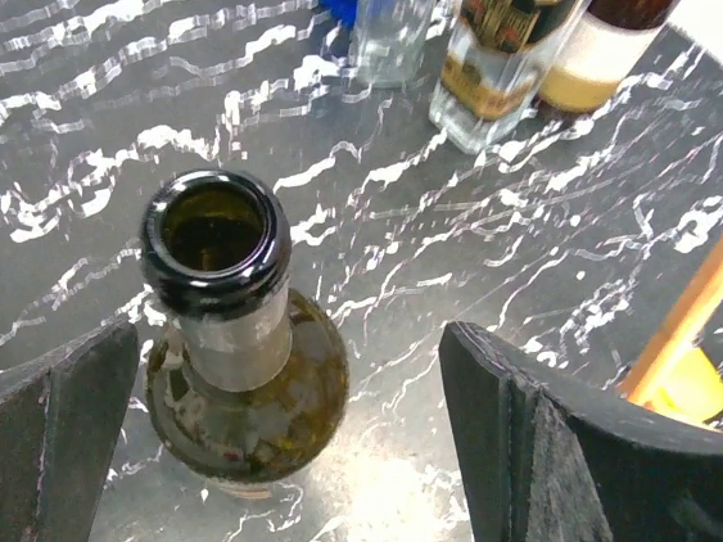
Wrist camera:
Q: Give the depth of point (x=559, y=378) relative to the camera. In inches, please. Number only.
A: 4.1
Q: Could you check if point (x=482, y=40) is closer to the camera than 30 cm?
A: Nope
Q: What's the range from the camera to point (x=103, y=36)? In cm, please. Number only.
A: 48.7
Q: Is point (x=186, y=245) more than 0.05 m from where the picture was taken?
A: Yep
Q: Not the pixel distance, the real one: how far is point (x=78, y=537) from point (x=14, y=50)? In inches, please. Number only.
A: 20.0
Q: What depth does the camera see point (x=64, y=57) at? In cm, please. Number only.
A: 47.2
